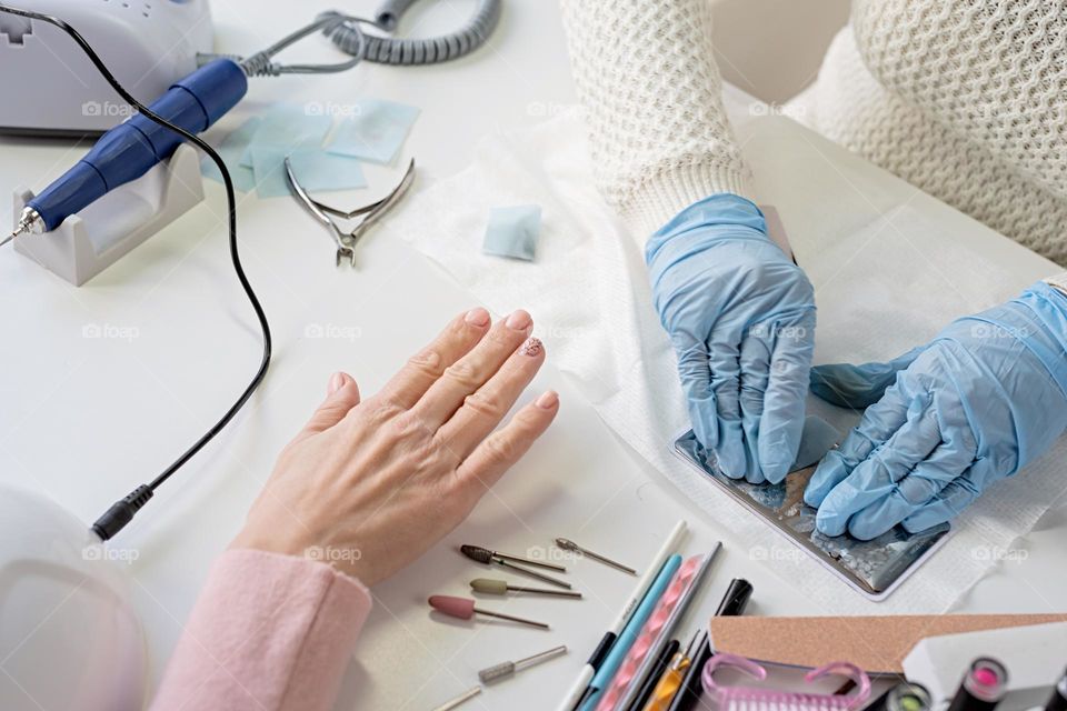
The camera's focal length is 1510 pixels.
Q: How far should the jaws open to grab the blue drill handpiece? Roughly is fine.
A: about 3 cm
Q: Which one is physically bigger: the ceramic drill bit seen at (471, 610), or the blue drill handpiece?
A: the blue drill handpiece
